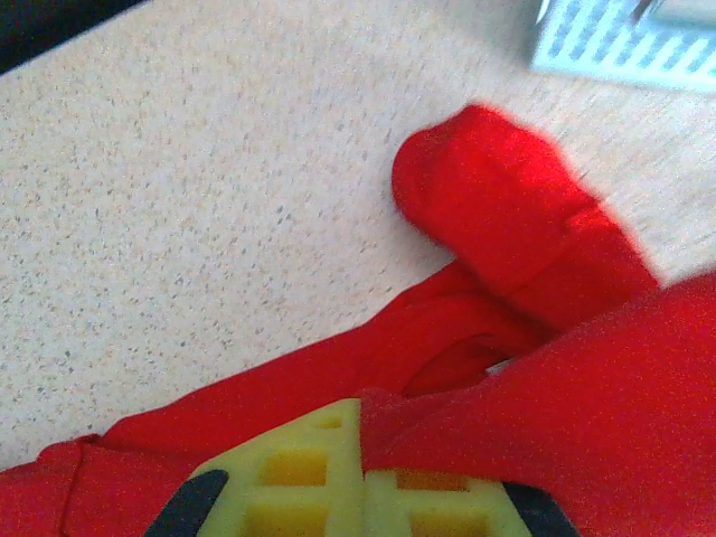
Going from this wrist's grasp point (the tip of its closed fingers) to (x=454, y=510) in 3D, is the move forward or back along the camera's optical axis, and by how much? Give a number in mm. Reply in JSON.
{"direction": "back", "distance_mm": 35}

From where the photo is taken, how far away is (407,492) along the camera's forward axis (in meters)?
0.060

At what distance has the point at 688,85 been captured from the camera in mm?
299

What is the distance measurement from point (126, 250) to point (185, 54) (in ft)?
0.578

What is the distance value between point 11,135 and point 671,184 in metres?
0.496

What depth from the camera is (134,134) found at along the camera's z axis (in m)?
0.339

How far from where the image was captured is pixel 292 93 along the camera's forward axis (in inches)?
13.27

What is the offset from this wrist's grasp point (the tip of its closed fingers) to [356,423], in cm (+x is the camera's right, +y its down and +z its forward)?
(-0.2, -0.6, -1.4)

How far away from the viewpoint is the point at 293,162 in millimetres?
316

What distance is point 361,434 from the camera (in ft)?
0.246

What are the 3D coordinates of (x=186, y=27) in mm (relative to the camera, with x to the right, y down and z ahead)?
(-148, -208, 372)

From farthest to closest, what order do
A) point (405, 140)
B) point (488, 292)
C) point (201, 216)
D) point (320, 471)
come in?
point (201, 216)
point (405, 140)
point (488, 292)
point (320, 471)

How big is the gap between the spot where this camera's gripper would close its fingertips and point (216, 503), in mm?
41

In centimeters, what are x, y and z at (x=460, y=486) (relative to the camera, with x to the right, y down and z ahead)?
(1.5, 3.2, 6.3)

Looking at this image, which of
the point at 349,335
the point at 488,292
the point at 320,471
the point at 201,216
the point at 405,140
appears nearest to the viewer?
the point at 320,471

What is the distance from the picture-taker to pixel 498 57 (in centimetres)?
32.9

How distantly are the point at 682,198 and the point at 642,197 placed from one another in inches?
0.97

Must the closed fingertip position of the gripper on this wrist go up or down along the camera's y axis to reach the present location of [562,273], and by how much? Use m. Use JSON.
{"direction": "up", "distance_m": 0.032}

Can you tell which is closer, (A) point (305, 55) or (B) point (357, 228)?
(B) point (357, 228)

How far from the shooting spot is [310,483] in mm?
73

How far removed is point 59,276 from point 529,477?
0.340 m

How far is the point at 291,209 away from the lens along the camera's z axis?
304mm

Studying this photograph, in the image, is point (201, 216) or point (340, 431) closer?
point (340, 431)

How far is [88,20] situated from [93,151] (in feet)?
0.505

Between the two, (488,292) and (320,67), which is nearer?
(488,292)

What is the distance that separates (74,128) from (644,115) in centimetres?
43.2

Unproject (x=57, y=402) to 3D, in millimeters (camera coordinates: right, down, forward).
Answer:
(-192, 86, 276)
